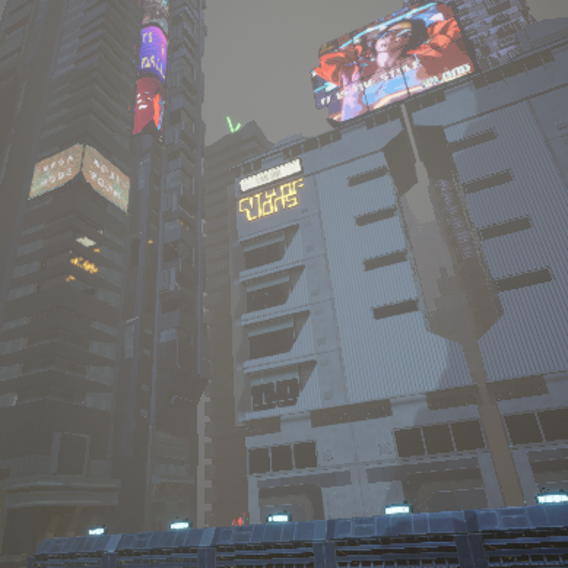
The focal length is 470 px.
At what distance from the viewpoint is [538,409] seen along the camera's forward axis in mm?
42294

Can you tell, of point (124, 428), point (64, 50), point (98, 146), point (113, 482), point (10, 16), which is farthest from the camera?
point (10, 16)

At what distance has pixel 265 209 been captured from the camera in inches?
2479

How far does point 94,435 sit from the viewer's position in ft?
155

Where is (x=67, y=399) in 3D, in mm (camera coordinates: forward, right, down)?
(45975, -21592, 11389)

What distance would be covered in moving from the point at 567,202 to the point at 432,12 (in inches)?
1354

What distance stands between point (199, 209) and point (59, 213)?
19740 mm

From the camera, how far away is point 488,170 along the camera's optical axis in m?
52.4

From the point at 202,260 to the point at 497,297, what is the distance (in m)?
36.5

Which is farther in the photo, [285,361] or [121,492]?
[285,361]

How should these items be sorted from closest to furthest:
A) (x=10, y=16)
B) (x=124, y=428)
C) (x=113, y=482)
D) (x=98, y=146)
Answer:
1. (x=113, y=482)
2. (x=124, y=428)
3. (x=98, y=146)
4. (x=10, y=16)

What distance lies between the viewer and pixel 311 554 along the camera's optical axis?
69.7ft

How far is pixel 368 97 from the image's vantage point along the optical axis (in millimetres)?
63037

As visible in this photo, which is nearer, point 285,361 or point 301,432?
point 301,432

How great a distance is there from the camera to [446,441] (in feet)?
145

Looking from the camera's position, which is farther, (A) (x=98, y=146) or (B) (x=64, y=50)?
(B) (x=64, y=50)

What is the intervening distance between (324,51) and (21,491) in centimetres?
6732

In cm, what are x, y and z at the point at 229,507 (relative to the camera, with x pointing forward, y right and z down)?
(6606, -771, 3108)

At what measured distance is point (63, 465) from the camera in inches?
1676

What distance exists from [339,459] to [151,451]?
64.8ft

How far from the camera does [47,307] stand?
157ft

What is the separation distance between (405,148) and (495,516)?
2014 inches

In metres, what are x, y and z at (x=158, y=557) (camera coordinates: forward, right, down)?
(23.78, -6.39, 13.73)
